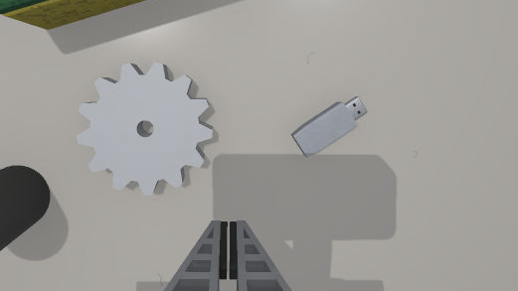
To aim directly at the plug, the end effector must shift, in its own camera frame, up.
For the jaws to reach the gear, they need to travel 3.7 cm to the left, 1.9 cm up and 2.6 cm forward.
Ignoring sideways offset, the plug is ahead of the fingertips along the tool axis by 3.7 cm.
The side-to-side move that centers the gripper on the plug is 4.0 cm to the right.
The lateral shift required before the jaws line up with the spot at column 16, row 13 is 6.6 cm to the left.
